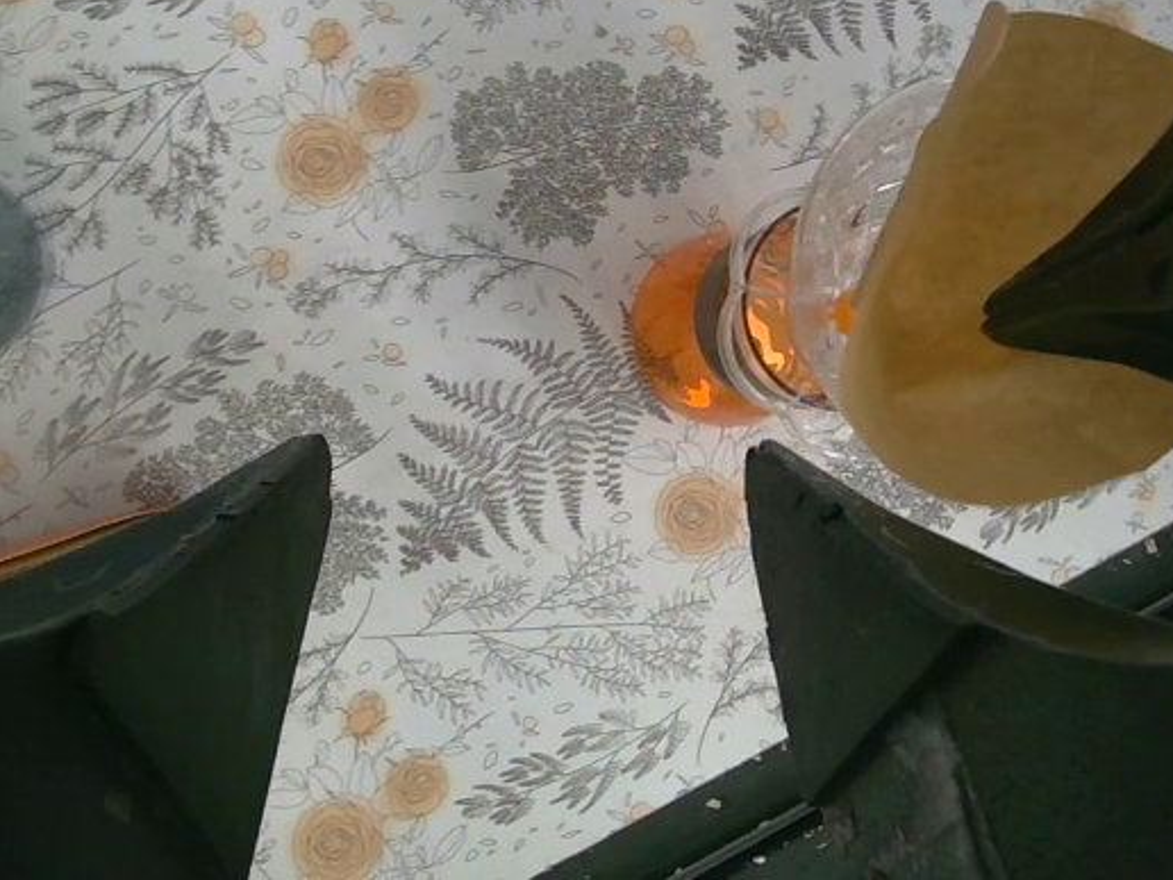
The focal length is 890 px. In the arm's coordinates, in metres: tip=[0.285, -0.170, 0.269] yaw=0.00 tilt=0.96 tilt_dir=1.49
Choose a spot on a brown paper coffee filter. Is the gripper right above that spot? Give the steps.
Brown paper coffee filter: pixel (1058, 101)
Going straight down, the gripper lands at: (465, 435)
Error right in the picture ≈ 0.120 m
Error up in the picture ≈ 0.079 m
Picture right, in the arm's axes = (cos(yaw), sin(yaw)) = (cos(0.00), sin(0.00)) = (1.000, 0.000)
Picture up, in the arm's axes = (-sin(yaw), cos(yaw)) = (0.000, 1.000)
Move = error right × picture right + error up × picture up = 0.120 × (1.000, 0.000) + 0.079 × (0.000, 1.000) = (0.120, 0.079) m
Goal = tip + move = (0.285, -0.170) + (0.120, 0.079) = (0.405, -0.091) m
Length of the move = √(0.120² + 0.079²) = 0.144 m
Lined up (within 0.02 m)? 0.144 ≥ 0.02, so no
